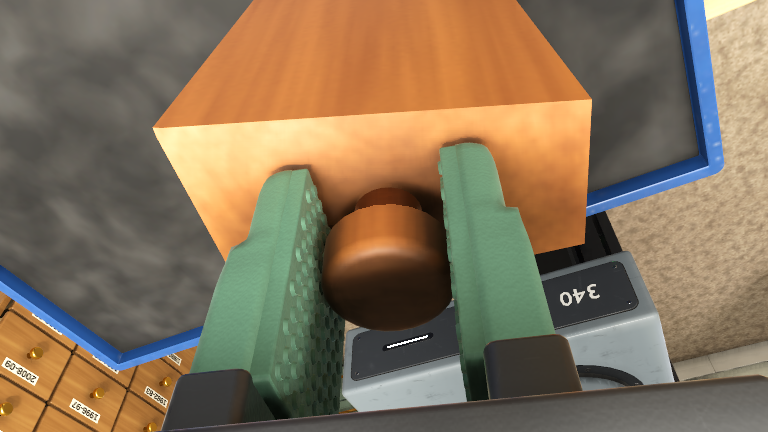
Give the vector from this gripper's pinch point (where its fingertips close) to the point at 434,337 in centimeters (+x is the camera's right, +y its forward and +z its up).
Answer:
(4.8, 42.0, -11.8)

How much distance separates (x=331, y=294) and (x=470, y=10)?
3.63 inches

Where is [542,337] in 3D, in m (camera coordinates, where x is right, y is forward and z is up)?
(0.021, 0.076, -0.016)

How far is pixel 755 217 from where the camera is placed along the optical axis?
1.632m

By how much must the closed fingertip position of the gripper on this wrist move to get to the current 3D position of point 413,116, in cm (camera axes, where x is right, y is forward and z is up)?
(0.5, -1.6, 2.2)

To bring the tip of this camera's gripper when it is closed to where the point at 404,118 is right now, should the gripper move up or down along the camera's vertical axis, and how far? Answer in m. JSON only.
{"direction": "up", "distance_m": 0.021}

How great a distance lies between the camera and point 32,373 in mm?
1015

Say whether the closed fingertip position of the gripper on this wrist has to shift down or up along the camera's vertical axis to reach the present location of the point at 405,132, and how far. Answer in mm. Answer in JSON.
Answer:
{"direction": "up", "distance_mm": 19}

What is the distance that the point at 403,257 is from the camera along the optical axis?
10.7cm

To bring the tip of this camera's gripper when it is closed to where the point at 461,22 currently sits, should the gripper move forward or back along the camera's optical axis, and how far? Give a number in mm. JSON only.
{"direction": "forward", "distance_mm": 20}

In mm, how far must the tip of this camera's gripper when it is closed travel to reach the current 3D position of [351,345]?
483

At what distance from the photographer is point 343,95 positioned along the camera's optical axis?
0.402ft

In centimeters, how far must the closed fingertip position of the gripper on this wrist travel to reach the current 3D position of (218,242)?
4.3

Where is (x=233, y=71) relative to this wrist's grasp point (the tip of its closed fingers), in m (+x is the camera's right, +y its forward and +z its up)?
(-0.038, 0.006, 0.036)

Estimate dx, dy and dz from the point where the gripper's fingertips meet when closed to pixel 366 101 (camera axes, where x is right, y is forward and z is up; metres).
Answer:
(-0.005, -0.012, 0.026)

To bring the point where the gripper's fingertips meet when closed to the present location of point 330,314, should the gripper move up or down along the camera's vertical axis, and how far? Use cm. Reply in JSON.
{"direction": "down", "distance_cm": 2.0}

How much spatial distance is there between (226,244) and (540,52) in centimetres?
8.9

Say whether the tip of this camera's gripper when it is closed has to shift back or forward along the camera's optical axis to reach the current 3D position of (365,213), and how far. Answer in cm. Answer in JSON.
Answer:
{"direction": "back", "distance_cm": 1.8}

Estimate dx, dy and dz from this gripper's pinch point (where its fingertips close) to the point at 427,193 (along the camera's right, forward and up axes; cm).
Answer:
(0.9, -0.3, 0.6)

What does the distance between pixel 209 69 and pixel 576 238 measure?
0.100 meters
